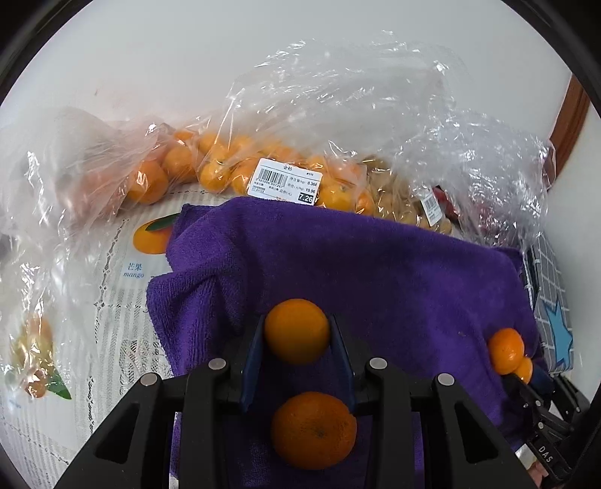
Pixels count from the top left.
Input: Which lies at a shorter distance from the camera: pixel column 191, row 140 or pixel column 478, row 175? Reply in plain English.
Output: Closer: pixel column 191, row 140
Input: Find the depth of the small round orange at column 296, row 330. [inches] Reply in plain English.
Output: I'd estimate 4.1 inches.
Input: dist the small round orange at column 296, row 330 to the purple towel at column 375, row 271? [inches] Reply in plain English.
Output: Approximately 3.8 inches.
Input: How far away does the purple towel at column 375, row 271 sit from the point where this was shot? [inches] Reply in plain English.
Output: It's about 6.9 inches away.
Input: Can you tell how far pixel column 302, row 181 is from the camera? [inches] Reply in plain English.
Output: 7.3 inches or so.
